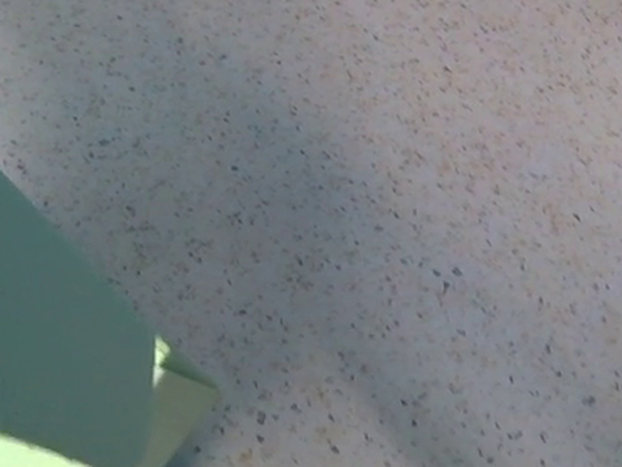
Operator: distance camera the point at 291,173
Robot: Roughly 30.7 centimeters.
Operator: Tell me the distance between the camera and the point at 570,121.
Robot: Roughly 34.8 centimeters.
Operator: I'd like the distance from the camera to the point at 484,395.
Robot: Roughly 24.7 centimeters.
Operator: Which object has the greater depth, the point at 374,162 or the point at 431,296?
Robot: The point at 374,162.
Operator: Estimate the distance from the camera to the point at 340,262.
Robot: Roughly 27.8 centimeters.
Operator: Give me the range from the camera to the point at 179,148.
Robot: Roughly 31.0 centimeters.
